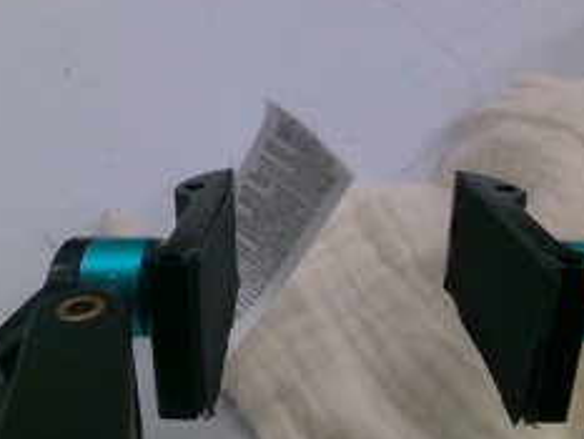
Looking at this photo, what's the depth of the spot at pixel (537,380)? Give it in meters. Approx. 0.076 m
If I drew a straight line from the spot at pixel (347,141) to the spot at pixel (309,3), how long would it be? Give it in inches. Approx. 3.3 in
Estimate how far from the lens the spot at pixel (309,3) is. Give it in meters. Approx. 0.252 m
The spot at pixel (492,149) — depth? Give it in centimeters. Approx. 21.1 cm
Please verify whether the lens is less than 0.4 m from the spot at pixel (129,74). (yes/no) Yes
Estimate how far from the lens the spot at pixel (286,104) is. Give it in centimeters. Approx. 21.4 cm
